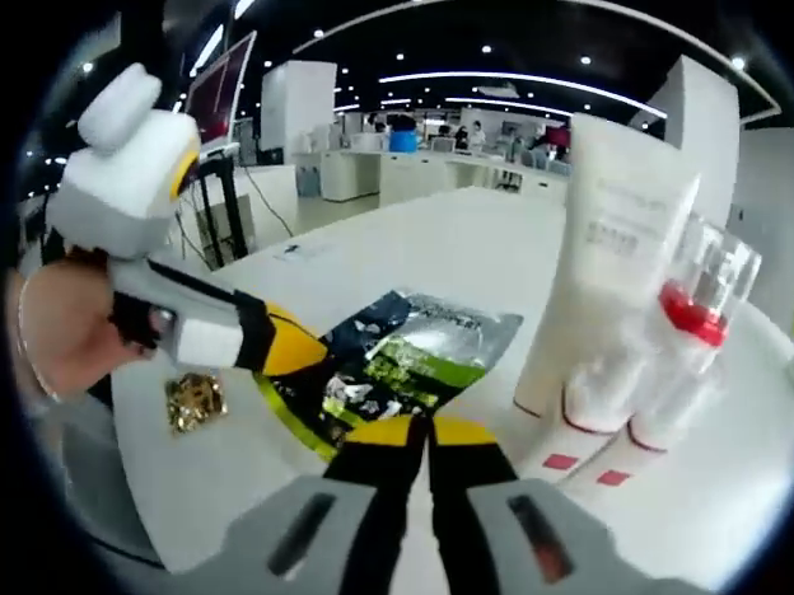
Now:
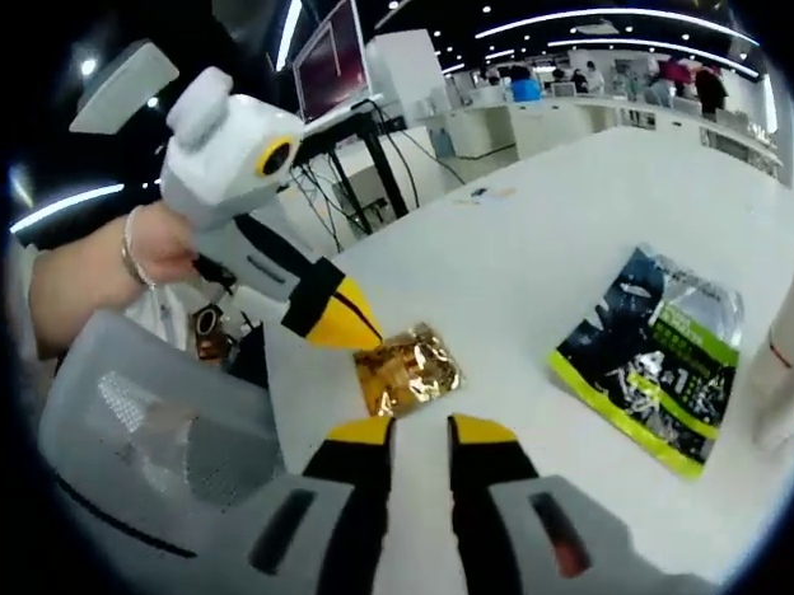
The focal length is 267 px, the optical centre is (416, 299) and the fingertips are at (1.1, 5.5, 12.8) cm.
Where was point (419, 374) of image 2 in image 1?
[201, 402]
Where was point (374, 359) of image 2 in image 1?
[177, 388]
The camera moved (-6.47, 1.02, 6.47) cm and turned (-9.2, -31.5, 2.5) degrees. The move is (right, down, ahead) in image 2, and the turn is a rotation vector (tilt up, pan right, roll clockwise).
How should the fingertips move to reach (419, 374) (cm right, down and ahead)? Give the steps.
Match in image 1: (201, 402)
Lens distortion: too large to triangulate
Depth by eye ≈ 16.2 cm
Right of the camera ≈ 0.2 cm
Down from the camera ≈ 4.7 cm
Offset = (right, down, depth) - fingertips = (0.2, 4.7, 16.2) - (1.1, 5.5, 12.8) = (-0.9, -0.8, 3.4) cm
Between the fingers? no
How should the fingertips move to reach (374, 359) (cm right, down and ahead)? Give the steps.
Match in image 1: (177, 388)
Lens distortion: too large to triangulate
Depth by eye ≈ 18.3 cm
Right of the camera = (x - centre x) · depth / focal length = (374 - 416) · 18.3 / 267 = -2.9 cm
Down from the camera = (y - centre y) · depth / focal length = (359 - 299) · 18.3 / 267 = 4.1 cm
Offset = (right, down, depth) - fingertips = (-2.9, 4.1, 18.3) - (1.1, 5.5, 12.8) = (-4.0, -1.4, 5.5) cm
Between the fingers? no
